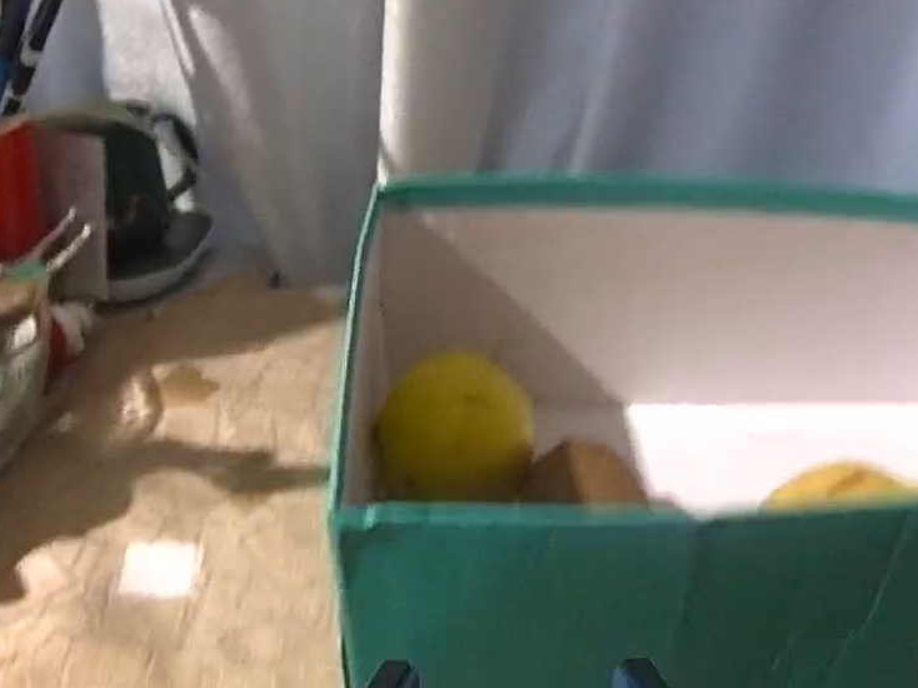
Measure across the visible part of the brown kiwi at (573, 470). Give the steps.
Actual span ≈ 3.8 cm
Edges: (533, 466), (641, 479)
Span in pixels = √((641 − 533)² + (479 − 466)²) = 109 px
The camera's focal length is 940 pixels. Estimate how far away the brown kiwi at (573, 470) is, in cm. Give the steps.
Depth = focal length × actual span ÷ span in pixels = 940 × 3.8 ÷ 109 = 32.8 cm
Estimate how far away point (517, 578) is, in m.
0.200
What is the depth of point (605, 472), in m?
0.321
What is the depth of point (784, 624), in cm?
21.6
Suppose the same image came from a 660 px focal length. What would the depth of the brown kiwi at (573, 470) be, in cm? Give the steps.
Depth = focal length × actual span ÷ span in pixels = 660 × 3.8 ÷ 109 = 23.0 cm
